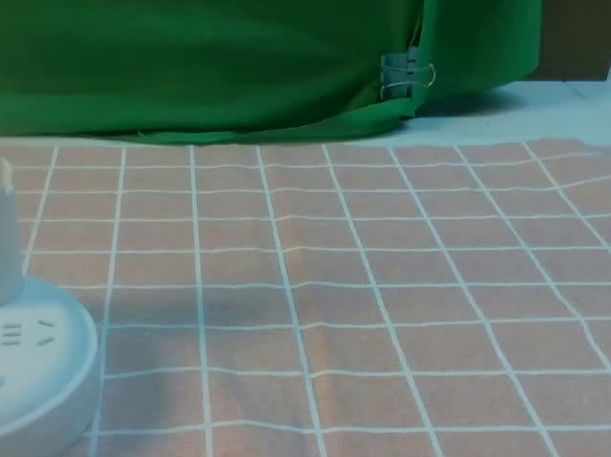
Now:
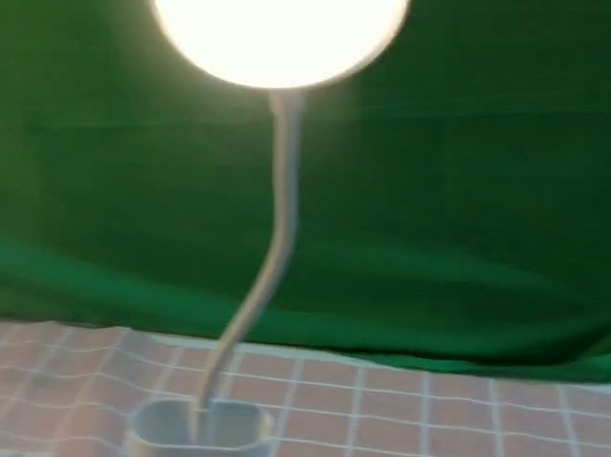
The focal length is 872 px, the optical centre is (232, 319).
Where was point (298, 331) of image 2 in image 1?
[50, 117]
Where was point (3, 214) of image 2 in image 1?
out of view
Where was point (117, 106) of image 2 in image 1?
out of view
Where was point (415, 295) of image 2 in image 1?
[172, 64]
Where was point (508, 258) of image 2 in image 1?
[262, 12]
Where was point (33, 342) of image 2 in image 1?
out of view
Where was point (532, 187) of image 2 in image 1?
out of view
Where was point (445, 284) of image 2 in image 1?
[201, 47]
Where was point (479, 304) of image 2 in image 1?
[238, 67]
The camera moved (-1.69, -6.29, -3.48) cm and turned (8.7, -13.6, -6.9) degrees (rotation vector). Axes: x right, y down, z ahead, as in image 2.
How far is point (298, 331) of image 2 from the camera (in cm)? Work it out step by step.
In image 1: (50, 117)
Lens distortion: small
Corrected for the turn = (50, 117) rotated by (-8.7, 13.6, 6.9) degrees = (278, 248)
Disparity in y = 248 − 331 = -83 px
Pixels from centre = 248 − 319 = -71 px
Depth = (focal length × move down − pixels from centre × move ahead) / disparity = (872 × (-6.29) − (-71) × (-3.48)) / (-83) = (-5484.88 − 247.08) / (-83) = -5731.96 / (-83) = 69.1 cm
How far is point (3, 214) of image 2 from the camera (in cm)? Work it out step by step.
In image 1: out of view, so can't triangulate
Estimated depth ≈ 71.5 cm
